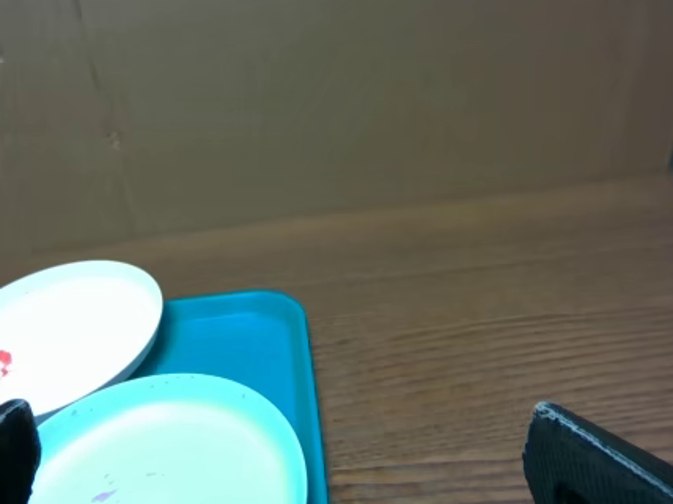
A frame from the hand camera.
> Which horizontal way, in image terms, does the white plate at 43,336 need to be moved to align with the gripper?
right
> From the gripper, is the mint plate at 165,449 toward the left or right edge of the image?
left
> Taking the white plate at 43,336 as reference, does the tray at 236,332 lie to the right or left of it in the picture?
right
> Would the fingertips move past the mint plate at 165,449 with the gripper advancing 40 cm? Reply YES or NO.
YES
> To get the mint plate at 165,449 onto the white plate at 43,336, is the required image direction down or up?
up
